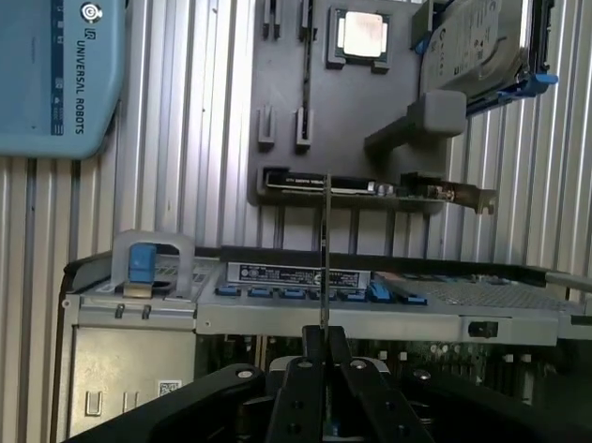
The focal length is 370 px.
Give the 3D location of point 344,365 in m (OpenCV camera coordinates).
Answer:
(0.015, 0.043, 0.110)

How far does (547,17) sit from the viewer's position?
239mm

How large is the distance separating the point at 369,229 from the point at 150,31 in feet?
0.97

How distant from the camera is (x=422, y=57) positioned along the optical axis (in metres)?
0.38

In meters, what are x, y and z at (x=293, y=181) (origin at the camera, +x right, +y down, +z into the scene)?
(-0.002, -0.033, 0.301)

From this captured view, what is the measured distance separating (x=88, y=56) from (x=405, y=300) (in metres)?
0.33

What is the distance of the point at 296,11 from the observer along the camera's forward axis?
366mm

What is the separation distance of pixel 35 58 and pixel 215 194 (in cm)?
19.1

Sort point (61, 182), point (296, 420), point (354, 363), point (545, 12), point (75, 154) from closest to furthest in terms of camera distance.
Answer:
1. point (296, 420)
2. point (354, 363)
3. point (545, 12)
4. point (75, 154)
5. point (61, 182)

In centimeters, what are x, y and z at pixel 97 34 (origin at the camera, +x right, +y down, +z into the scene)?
(-17.1, -16.1, 31.5)

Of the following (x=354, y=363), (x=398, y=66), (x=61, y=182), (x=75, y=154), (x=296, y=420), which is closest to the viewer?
(x=296, y=420)

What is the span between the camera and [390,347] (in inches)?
14.67

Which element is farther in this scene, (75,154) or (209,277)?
(75,154)

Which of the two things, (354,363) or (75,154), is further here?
(75,154)

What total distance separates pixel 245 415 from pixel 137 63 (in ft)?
1.19

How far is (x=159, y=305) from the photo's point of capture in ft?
0.67

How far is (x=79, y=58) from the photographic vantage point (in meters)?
0.31

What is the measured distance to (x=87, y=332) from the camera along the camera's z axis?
20.1cm

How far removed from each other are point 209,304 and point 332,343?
0.318ft

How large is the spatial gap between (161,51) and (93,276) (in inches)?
9.70

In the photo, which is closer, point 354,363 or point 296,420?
point 296,420

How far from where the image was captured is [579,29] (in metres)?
0.42

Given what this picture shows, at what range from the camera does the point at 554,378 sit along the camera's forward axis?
0.36 metres
